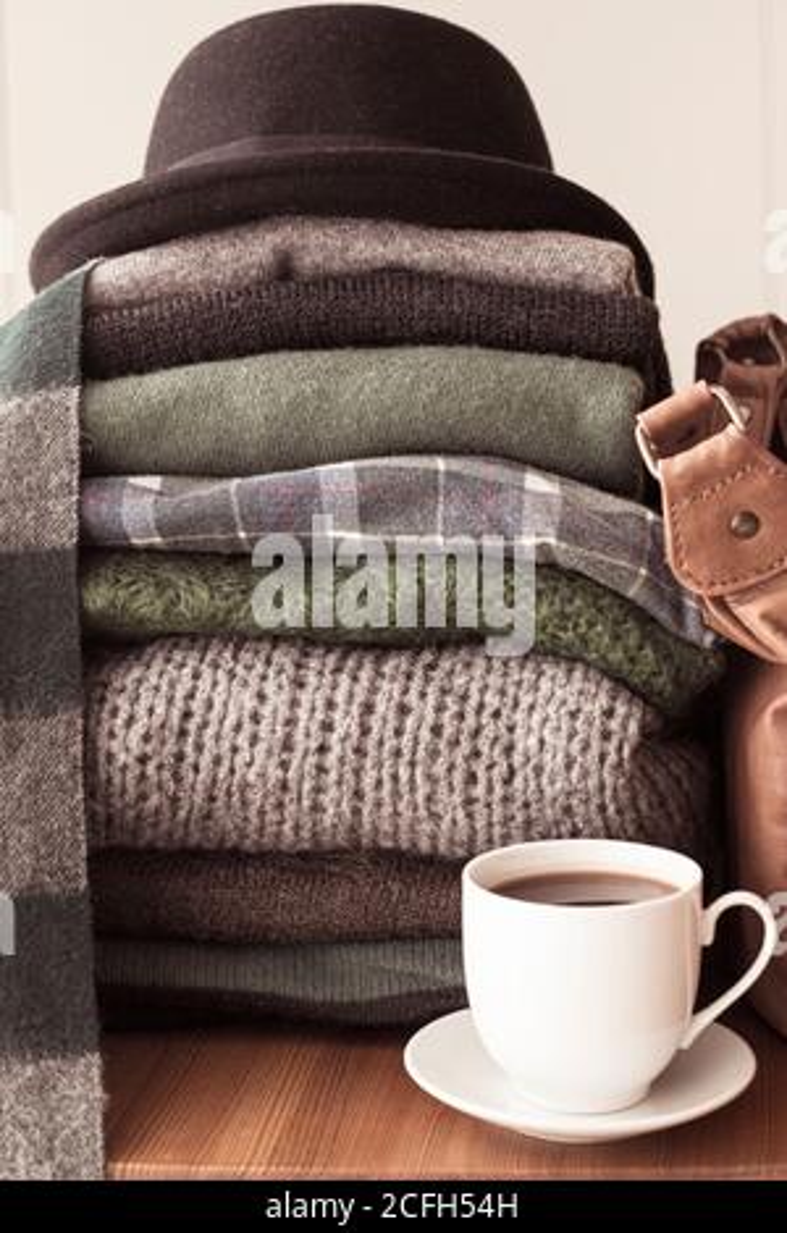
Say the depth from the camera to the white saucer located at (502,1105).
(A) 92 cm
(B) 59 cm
A
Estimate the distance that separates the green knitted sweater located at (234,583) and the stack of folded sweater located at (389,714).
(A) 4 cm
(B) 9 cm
B
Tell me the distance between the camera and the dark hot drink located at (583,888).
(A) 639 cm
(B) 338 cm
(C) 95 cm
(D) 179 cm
C
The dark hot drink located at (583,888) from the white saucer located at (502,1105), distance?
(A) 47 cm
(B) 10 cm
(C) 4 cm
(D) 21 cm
B
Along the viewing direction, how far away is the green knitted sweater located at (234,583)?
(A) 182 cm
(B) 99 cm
B
